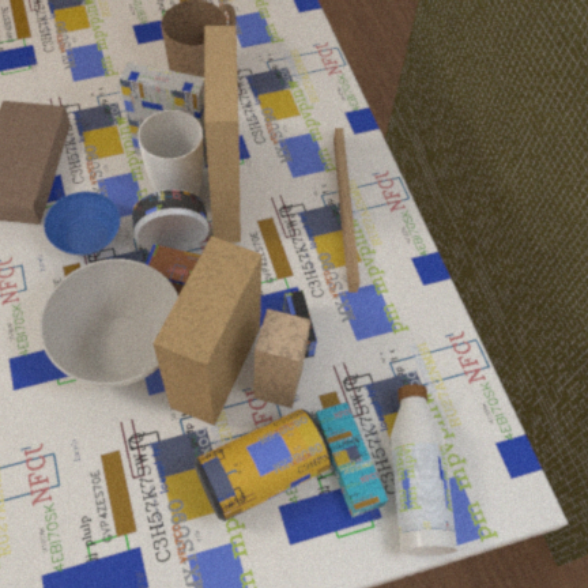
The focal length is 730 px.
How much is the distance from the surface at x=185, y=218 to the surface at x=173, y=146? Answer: About 12.0 centimeters.
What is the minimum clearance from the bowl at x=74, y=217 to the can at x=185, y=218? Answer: About 1.6 centimeters.
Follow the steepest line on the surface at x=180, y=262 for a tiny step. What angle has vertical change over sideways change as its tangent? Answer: About 0°.
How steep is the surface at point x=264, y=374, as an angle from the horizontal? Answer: About 90°.
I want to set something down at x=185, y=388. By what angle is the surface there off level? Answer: About 90°.
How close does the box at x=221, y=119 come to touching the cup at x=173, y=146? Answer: About 0.8 centimeters.
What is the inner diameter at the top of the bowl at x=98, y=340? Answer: About 14.1 centimeters.
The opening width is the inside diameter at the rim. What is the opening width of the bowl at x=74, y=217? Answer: About 8.5 centimeters.
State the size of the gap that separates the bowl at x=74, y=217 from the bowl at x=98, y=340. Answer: About 4.3 centimeters.
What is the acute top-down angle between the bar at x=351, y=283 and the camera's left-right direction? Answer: About 87°.
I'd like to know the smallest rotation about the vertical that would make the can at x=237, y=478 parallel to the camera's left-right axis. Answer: About 28°.
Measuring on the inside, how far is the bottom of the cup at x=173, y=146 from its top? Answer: About 10.3 centimeters.
